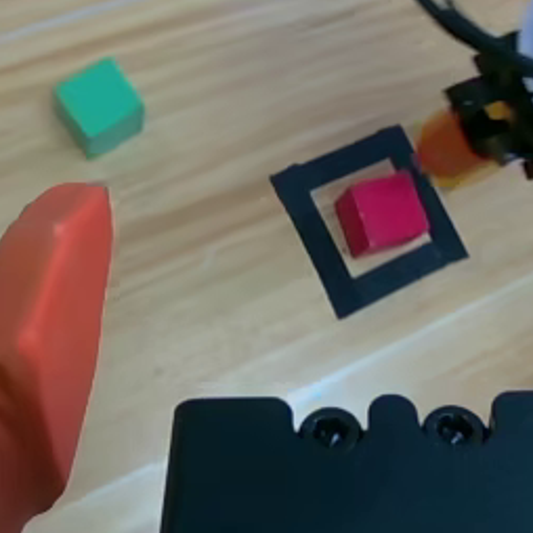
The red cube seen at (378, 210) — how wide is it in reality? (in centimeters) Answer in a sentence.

The physical width of the red cube seen at (378, 210) comes out to 5.3 cm.

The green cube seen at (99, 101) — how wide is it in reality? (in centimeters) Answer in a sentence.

The physical width of the green cube seen at (99, 101) comes out to 4.4 cm.

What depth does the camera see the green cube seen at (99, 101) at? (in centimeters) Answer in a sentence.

The distance between the lens and the green cube seen at (99, 101) is 49.5 cm.

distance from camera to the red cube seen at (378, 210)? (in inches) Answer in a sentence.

From the lens, the red cube seen at (378, 210) is about 20.2 in away.

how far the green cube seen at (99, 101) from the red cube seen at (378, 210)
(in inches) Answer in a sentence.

The Euclidean distance from the green cube seen at (99, 101) to the red cube seen at (378, 210) measures 7.2 in.

